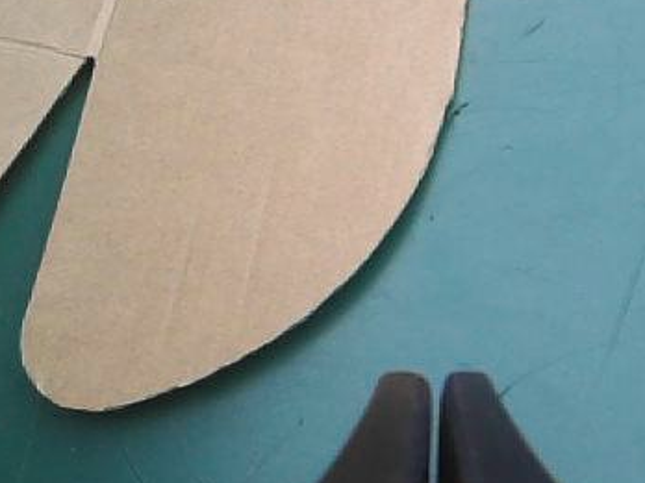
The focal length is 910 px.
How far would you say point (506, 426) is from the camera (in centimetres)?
10.1

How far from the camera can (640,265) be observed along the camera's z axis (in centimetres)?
19.6

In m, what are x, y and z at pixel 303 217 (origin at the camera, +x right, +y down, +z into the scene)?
(-0.004, -0.006, 0.213)

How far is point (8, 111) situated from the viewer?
0.771 feet

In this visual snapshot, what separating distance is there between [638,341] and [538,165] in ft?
0.151

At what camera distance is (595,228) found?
0.657 ft

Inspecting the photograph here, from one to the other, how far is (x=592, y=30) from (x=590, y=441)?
0.332ft

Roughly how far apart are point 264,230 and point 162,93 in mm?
46

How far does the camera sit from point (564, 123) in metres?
0.211

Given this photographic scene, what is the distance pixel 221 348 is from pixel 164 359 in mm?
12

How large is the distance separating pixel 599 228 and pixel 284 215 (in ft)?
0.237

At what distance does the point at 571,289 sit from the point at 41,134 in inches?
5.23

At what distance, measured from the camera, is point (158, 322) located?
0.687ft

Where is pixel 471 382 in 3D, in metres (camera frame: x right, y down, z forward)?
(0.019, 0.018, 0.113)

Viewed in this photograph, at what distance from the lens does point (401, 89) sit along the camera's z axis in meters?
0.223

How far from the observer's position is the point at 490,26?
0.224 m

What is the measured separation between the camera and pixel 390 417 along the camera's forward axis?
104 millimetres

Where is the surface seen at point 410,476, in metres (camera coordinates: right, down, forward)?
(0.009, 0.023, 0.092)
